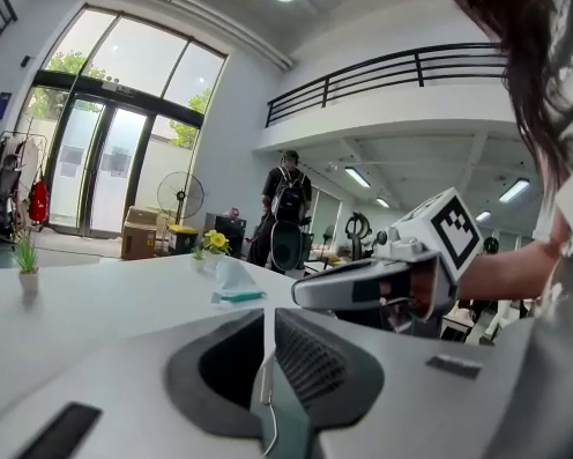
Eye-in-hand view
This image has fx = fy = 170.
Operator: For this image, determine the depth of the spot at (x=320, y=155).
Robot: The spot at (x=320, y=155) sits about 3.69m away.
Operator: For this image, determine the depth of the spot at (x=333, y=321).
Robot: The spot at (x=333, y=321) sits about 0.09m away.
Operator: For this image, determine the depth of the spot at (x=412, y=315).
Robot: The spot at (x=412, y=315) sits about 0.14m away.
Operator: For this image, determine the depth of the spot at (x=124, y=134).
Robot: The spot at (x=124, y=134) sits about 1.99m away.
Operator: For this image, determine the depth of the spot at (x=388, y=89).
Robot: The spot at (x=388, y=89) sits about 1.79m away.
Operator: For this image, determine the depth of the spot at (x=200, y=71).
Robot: The spot at (x=200, y=71) sits about 2.49m away.
